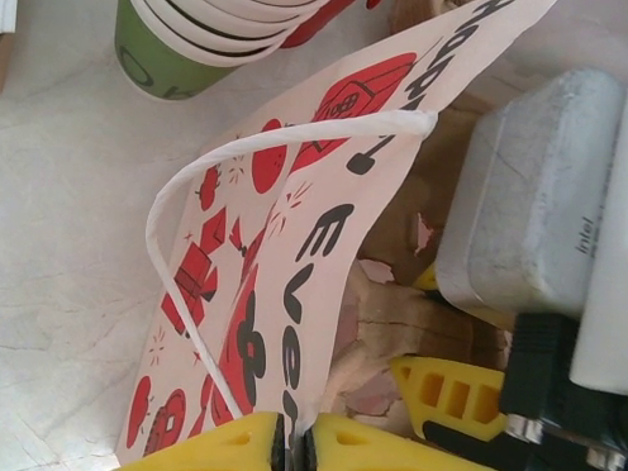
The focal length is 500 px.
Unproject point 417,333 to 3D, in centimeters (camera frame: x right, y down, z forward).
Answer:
(3.7, 3.5, 18.0)

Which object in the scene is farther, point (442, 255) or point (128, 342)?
point (128, 342)

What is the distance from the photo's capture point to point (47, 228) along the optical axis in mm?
287

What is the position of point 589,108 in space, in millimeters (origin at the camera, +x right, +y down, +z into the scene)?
(69, -32, 129)

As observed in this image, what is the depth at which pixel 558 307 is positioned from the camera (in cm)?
12.0

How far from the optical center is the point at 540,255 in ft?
0.388

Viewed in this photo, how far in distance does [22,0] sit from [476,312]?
31.0 centimetres

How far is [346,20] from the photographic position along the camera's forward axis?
0.410 meters

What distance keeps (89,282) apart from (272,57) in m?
0.208

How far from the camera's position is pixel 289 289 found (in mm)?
112

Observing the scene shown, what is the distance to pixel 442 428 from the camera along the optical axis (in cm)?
15.0

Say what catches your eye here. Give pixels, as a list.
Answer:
- red-and-white printed paper bag (270, 261)

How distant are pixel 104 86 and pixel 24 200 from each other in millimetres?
87

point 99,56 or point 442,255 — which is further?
point 99,56

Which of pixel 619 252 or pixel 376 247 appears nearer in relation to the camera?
pixel 619 252

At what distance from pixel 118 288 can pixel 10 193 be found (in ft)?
0.271

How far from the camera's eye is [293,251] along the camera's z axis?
0.117 metres

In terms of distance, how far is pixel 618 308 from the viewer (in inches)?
4.55
